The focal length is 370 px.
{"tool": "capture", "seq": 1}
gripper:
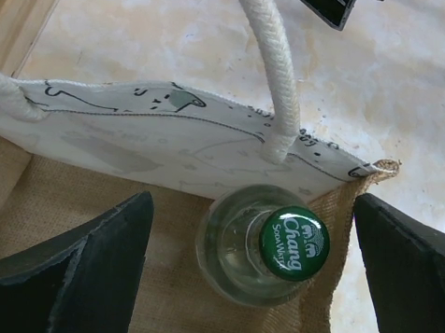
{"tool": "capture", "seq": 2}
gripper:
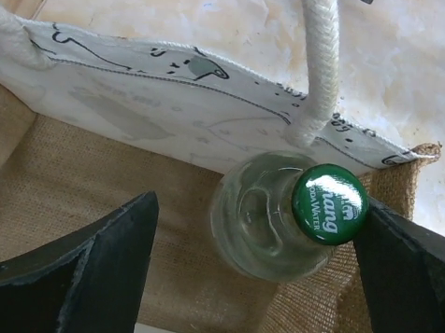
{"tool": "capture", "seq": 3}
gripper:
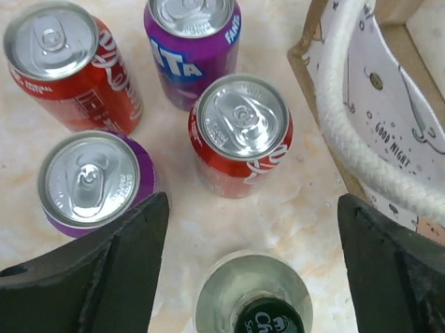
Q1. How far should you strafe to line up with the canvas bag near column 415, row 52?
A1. Right 16.3 cm

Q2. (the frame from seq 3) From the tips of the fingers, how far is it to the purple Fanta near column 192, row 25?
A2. 13.4 cm

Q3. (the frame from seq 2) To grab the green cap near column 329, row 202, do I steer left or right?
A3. Right

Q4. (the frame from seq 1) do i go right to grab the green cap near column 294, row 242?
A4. Yep

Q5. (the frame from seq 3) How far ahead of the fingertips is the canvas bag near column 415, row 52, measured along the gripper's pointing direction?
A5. 23.8 cm

